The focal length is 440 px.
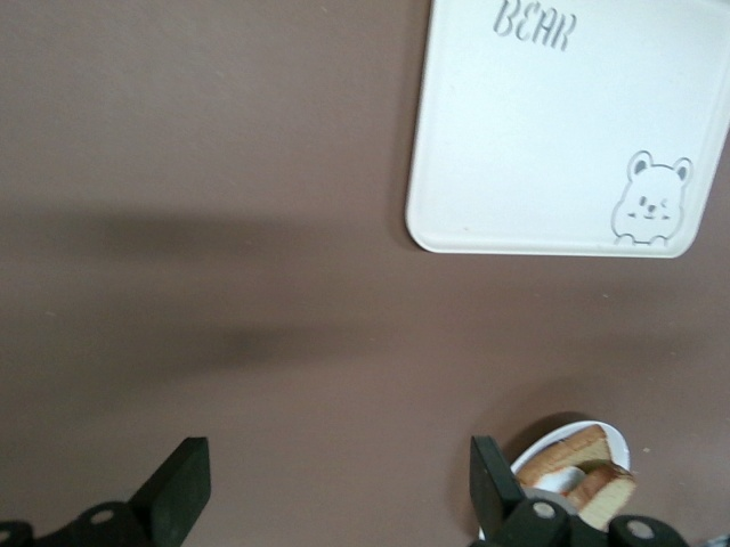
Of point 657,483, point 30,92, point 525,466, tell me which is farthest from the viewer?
point 657,483

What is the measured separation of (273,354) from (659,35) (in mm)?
464

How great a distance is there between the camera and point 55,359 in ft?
0.97

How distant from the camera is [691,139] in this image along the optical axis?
475 millimetres

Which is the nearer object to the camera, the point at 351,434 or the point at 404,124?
the point at 404,124

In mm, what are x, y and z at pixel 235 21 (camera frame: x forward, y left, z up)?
(281, 85, 166)

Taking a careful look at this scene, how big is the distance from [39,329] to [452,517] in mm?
445

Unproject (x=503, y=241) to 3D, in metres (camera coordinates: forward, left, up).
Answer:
(0.414, -0.126, 0.036)

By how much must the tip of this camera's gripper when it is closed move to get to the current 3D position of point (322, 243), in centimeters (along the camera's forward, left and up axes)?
(18.2, 2.6, 9.0)

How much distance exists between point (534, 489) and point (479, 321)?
21.2 centimetres

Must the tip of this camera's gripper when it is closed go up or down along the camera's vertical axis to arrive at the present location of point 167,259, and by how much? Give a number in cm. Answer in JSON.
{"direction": "up", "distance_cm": 7.6}

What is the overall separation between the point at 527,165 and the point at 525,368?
215 mm

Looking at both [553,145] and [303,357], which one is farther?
[553,145]

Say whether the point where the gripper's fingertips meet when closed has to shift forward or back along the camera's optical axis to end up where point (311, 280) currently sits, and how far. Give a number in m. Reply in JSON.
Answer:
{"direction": "forward", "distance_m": 0.187}

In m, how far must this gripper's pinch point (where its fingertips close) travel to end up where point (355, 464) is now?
0.28

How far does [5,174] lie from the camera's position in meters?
0.26

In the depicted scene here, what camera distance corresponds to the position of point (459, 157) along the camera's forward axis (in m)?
0.37

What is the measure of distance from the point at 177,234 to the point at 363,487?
0.30 m

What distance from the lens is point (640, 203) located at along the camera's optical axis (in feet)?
1.54

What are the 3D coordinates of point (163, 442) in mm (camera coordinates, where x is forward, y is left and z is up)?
(340, 159, -127)

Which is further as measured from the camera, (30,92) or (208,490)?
(30,92)

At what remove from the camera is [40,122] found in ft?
0.84

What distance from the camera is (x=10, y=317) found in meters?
0.28

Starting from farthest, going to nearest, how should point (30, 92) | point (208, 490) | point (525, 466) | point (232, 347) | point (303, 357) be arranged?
point (525, 466) > point (303, 357) > point (232, 347) > point (30, 92) > point (208, 490)

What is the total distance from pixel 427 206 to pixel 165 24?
8.79 inches

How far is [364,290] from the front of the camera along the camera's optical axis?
0.37 meters

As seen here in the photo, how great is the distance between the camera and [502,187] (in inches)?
15.62
